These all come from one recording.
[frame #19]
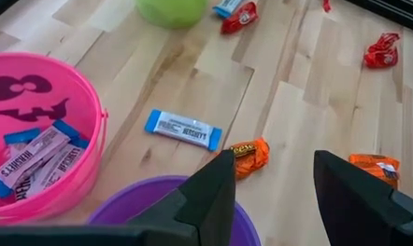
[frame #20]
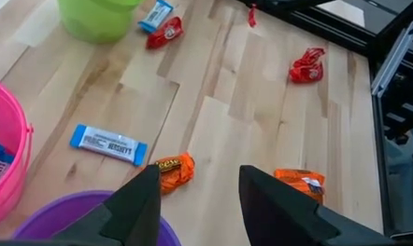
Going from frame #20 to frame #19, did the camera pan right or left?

left

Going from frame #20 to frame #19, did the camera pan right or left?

left

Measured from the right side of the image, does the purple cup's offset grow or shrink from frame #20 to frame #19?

shrink

